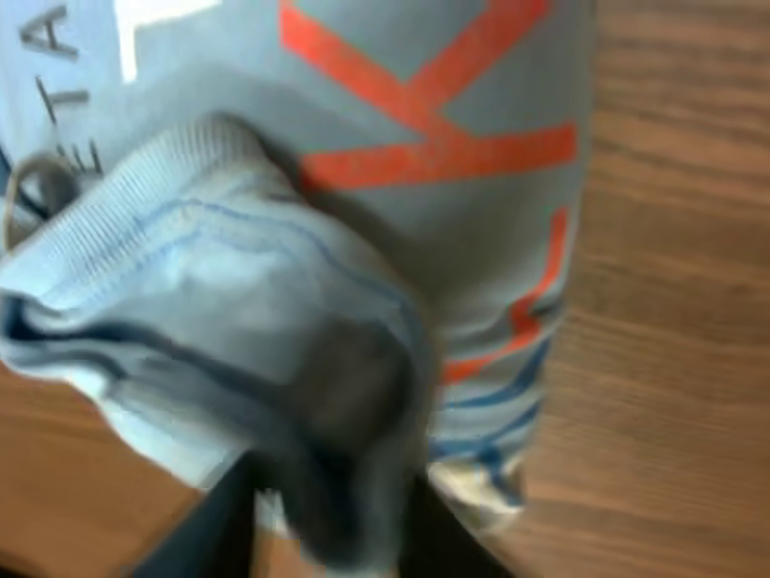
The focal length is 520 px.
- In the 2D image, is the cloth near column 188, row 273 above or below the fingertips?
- Above.
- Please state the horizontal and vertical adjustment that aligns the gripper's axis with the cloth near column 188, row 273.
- 0.031 m to the left / 0.024 m up.
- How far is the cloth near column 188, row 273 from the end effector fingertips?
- ~0.054 m.
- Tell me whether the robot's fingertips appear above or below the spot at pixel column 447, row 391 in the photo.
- Below.
